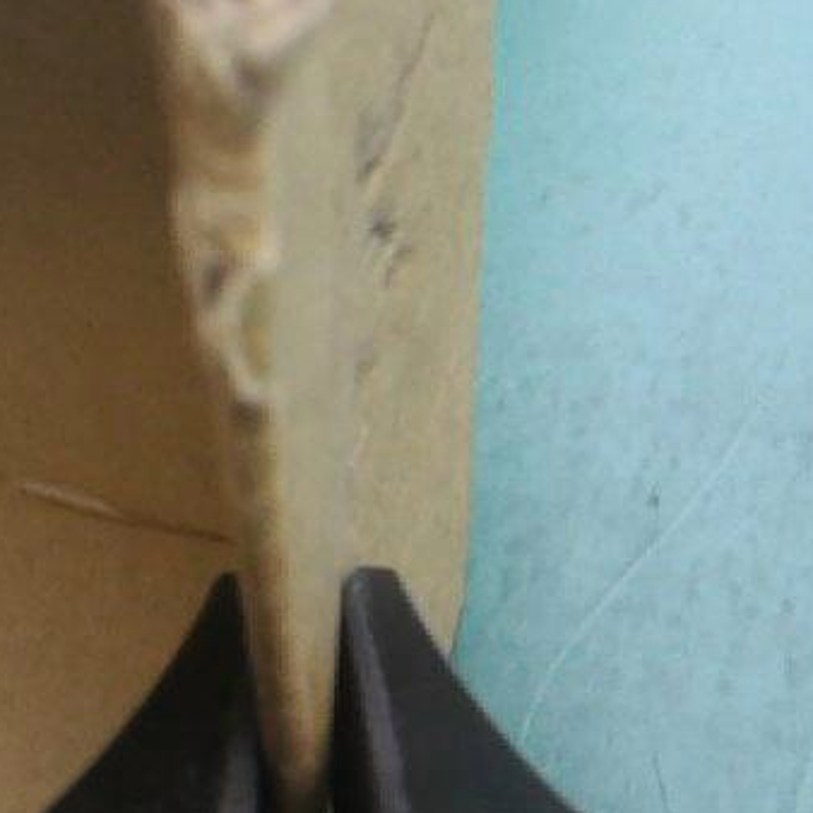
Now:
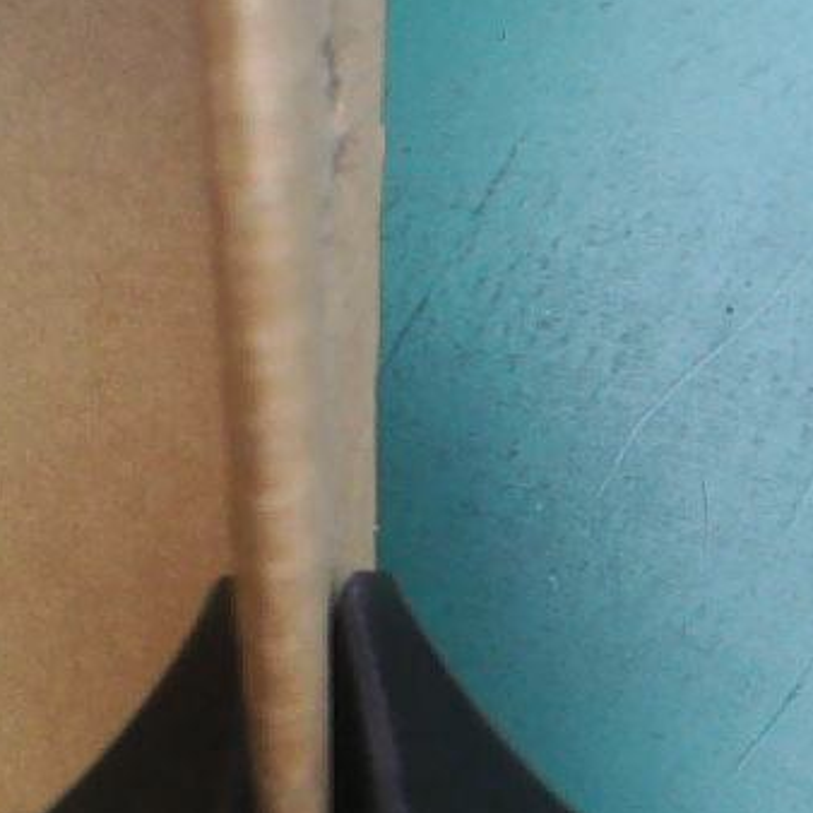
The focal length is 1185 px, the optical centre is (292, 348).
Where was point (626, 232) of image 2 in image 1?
[503, 403]
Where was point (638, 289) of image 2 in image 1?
[527, 479]
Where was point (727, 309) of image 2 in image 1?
[650, 500]
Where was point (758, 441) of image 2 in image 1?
[725, 688]
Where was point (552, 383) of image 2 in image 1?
hidden
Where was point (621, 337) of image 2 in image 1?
[511, 547]
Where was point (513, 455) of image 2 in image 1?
hidden
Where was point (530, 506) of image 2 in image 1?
out of view
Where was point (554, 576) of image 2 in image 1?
out of view
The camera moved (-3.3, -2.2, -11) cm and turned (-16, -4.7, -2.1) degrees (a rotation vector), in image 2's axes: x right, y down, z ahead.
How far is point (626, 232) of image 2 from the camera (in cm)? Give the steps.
Same point in image 1: (503, 403)
Lens distortion: small
Corrected for the turn = (503, 403) rotated by (16, 4.7, 2.1) degrees = (616, 75)
Shift in y = 75 − 232 = -157 px
Pixels from centre = 75 − 348 = -273 px
Depth = (focal length × move down − pixels from centre × move ahead) / shift = (1185 × (-2.2) − (-273) × (-11)) / (-157) = (-2607 − 3003) / (-157) = -5610 / (-157) = 35.7 cm
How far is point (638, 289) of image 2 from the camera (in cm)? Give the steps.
Same point in image 1: (527, 479)
Lens distortion: small
Corrected for the turn = (527, 479) rotated by (16, 4.7, 2.1) degrees = (634, 155)
Shift in y = 155 − 289 = -134 px
Pixels from centre = 155 − 348 = -193 px
Depth = (focal length × move down − pixels from centre × move ahead) / shift = (1185 × (-2.2) − (-193) × (-11)) / (-134) = (-2607 − 2123) / (-134) = -4730 / (-134) = 35.3 cm
